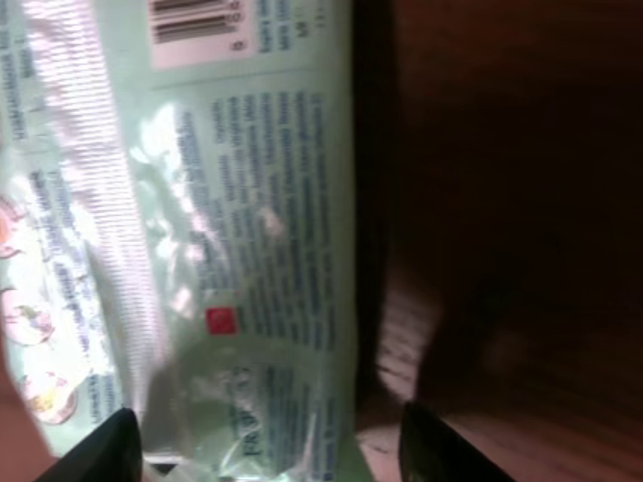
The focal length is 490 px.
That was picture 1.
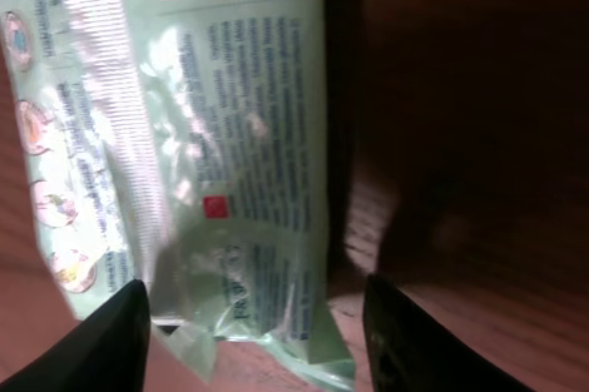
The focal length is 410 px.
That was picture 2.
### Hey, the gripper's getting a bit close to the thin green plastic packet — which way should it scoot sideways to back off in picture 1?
Right

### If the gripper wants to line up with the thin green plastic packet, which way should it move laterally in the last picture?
Left

